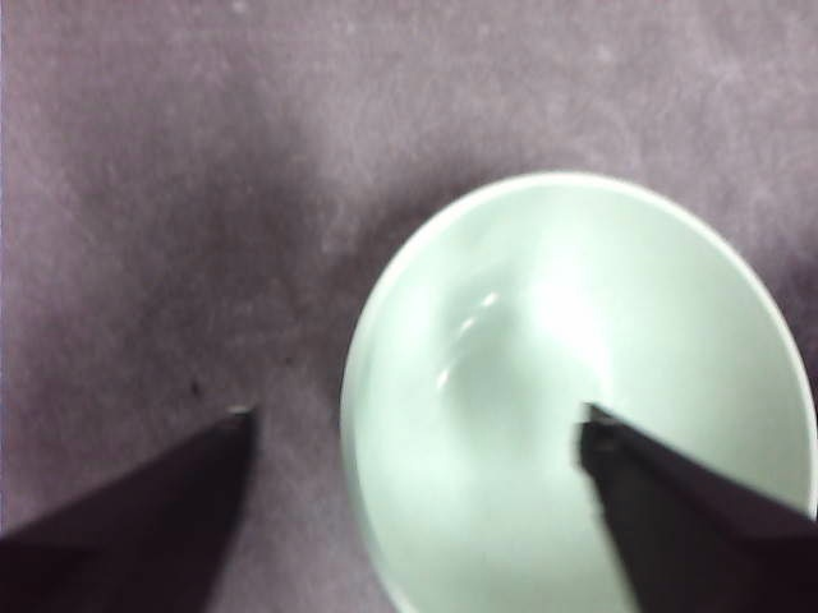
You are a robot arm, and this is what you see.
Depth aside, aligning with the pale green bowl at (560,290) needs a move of 2.0 inches right and 0.2 inches up.
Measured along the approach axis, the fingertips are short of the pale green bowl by 3.2 inches.
